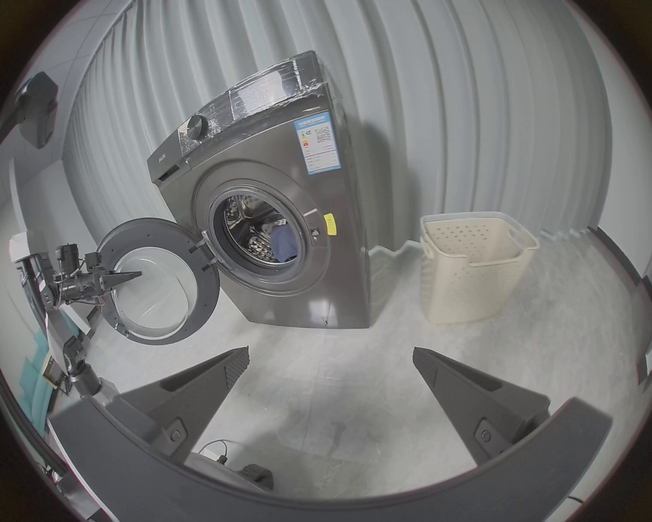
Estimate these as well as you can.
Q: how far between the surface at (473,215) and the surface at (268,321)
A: 990mm
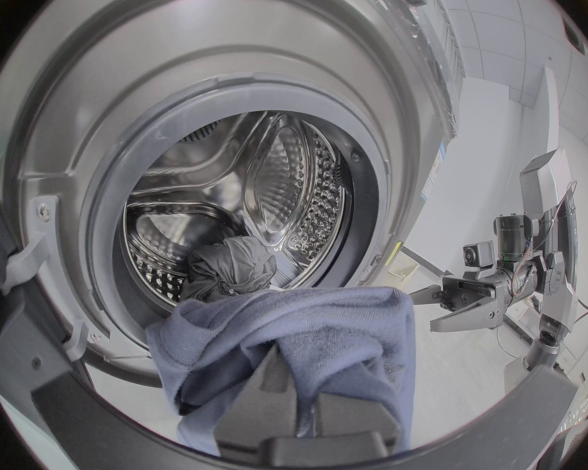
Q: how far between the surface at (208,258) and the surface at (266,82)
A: 317mm
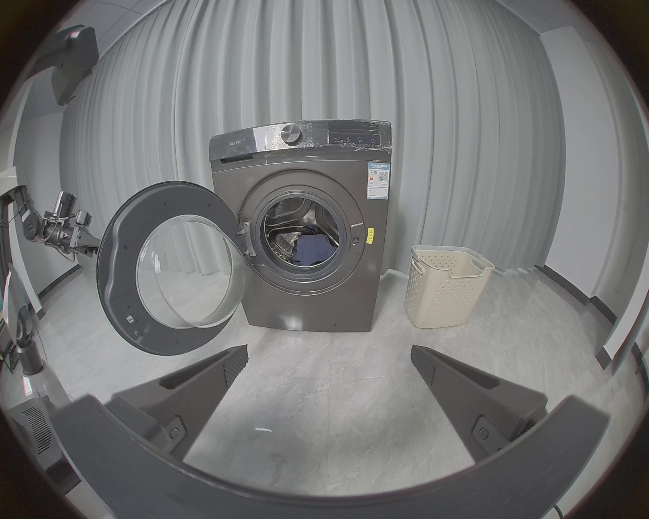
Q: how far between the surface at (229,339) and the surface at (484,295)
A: 1606mm
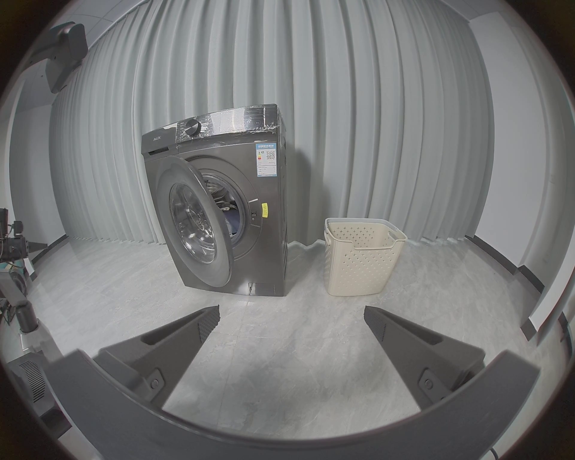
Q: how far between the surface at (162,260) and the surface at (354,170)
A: 1627mm
